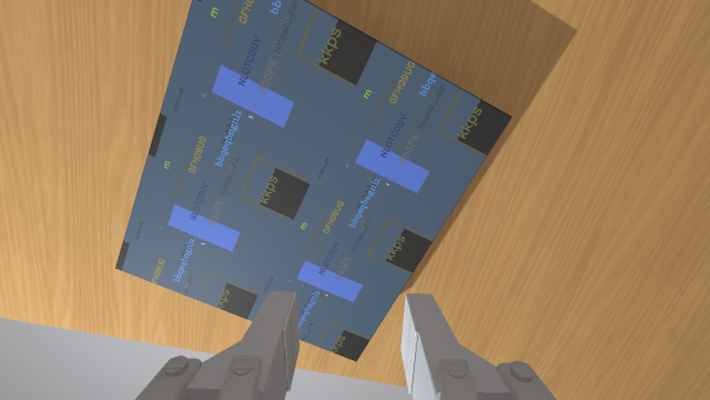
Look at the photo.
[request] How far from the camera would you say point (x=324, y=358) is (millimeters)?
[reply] 252 millimeters
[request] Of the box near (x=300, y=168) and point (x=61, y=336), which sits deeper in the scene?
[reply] point (x=61, y=336)
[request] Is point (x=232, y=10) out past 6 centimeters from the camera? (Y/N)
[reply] Y
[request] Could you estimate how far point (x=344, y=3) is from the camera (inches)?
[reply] 6.8 inches
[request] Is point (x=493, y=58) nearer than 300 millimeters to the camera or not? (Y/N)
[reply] Y
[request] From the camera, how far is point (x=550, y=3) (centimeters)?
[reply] 17.2 centimeters
